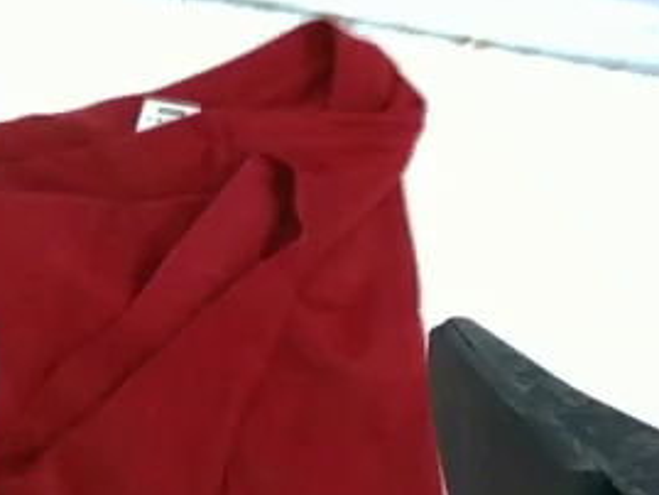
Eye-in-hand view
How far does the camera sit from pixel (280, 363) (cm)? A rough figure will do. I'd say 40 cm.
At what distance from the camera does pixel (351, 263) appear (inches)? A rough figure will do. It's about 16 in away.
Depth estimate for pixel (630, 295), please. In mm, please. Approximately 462 mm.
